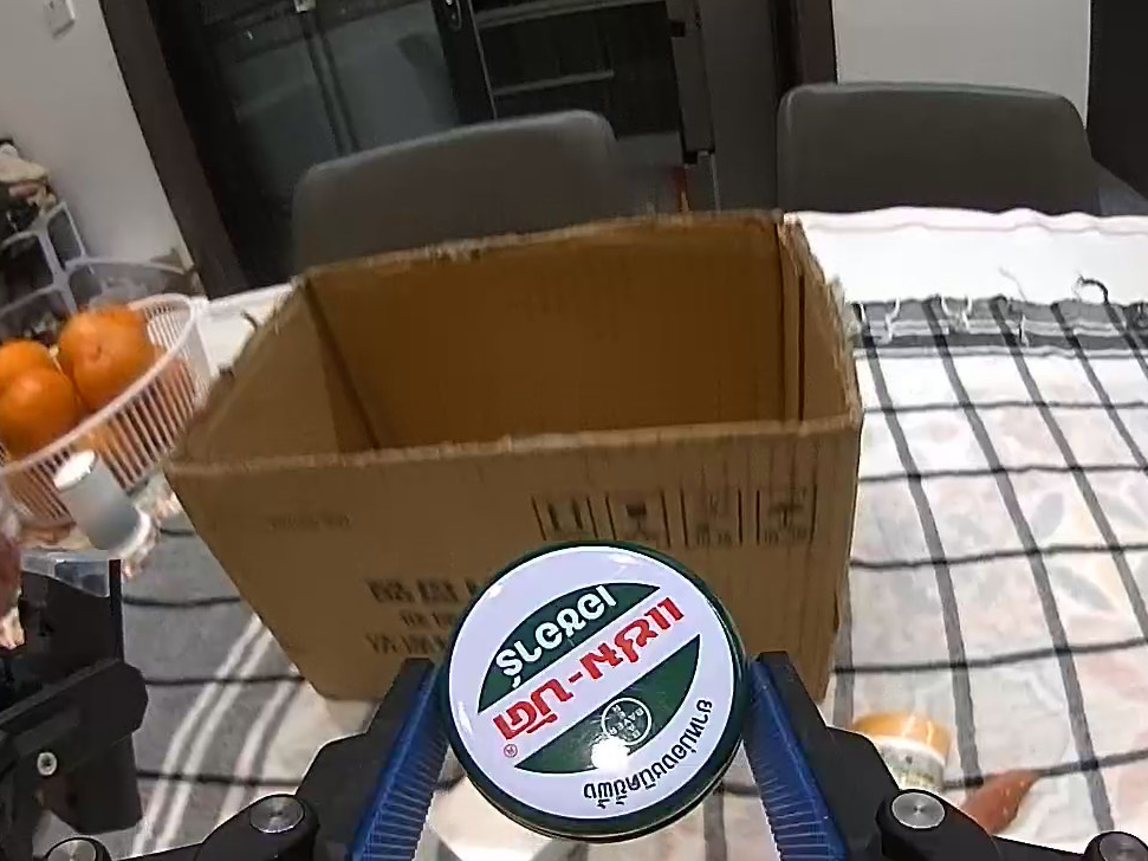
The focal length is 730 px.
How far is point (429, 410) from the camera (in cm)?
37.2
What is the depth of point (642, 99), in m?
3.035
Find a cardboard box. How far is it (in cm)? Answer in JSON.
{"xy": [439, 414], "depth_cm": 37.3}
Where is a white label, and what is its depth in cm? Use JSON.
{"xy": [590, 665], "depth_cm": 9.7}
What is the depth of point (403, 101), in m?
1.436
